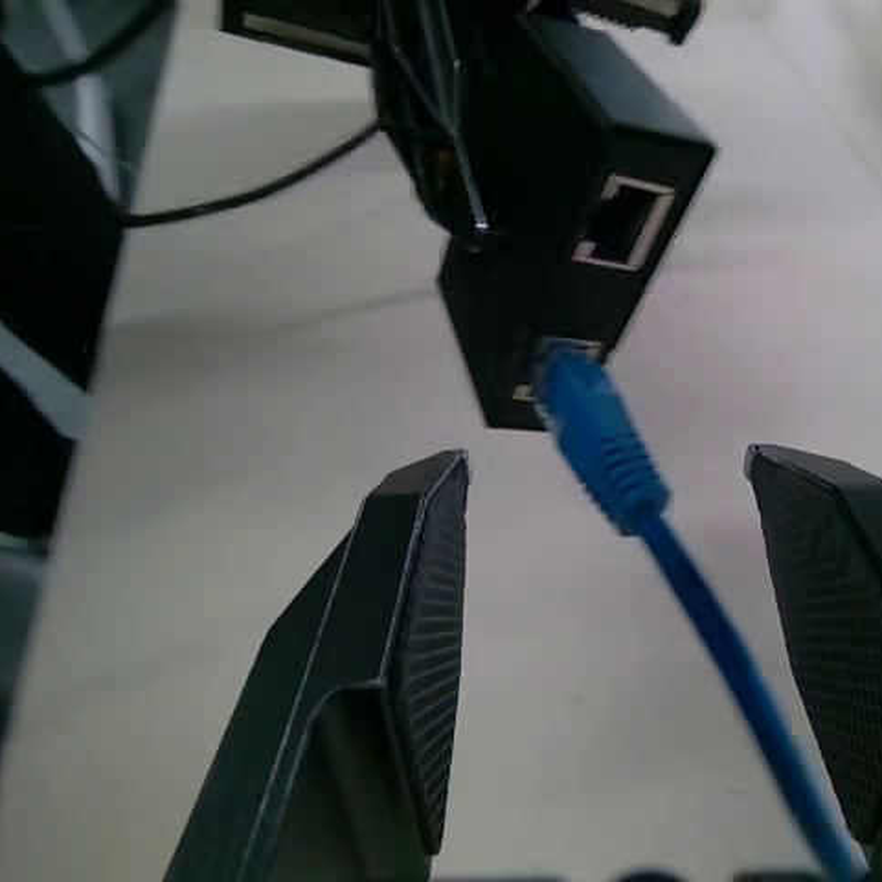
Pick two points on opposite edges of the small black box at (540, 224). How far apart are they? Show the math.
Real span ≈ 5.9 cm
Edge pixels: (468, 365), (626, 57)
Apparent span = sqrt((626 - 468)^2 + (365 - 57)^2) = 346 px
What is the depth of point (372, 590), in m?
0.067
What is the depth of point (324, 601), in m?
0.067
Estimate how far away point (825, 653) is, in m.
0.076
